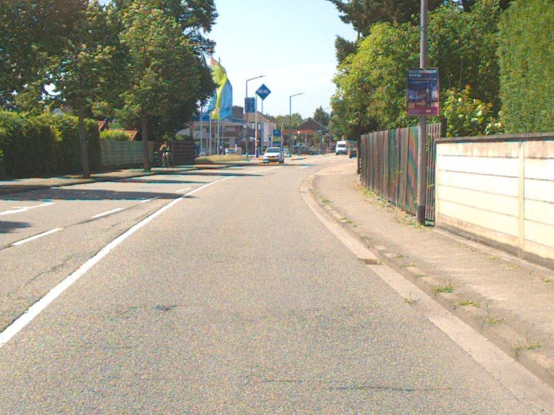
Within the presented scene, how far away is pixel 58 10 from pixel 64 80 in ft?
49.4

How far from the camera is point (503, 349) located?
7.83 meters

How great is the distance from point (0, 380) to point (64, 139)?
137 feet

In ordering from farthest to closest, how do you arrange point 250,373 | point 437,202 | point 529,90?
point 437,202
point 529,90
point 250,373

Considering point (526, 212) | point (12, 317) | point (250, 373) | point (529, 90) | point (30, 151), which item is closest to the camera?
point (250, 373)

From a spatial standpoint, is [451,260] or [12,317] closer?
[12,317]

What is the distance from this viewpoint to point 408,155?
22484 mm

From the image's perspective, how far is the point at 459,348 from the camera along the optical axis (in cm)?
778

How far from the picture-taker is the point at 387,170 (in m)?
27.0

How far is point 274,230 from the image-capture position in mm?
18406

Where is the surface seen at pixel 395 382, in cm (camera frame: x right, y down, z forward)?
(78, 110, 662)

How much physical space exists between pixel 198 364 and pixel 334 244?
916 cm

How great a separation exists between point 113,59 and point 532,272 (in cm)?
3218

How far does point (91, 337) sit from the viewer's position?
7.89 metres

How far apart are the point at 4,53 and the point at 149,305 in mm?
21424

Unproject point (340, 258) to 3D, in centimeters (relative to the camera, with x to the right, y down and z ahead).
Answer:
(90, 69, 1405)

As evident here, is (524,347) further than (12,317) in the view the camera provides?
No

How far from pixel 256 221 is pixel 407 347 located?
13.0 meters

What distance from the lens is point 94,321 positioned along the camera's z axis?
8.57 metres

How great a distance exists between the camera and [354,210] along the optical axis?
2355 cm

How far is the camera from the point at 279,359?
723 centimetres

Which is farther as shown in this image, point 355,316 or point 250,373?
point 355,316

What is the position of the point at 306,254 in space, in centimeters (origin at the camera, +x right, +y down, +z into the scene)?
(43, 65, 1442)
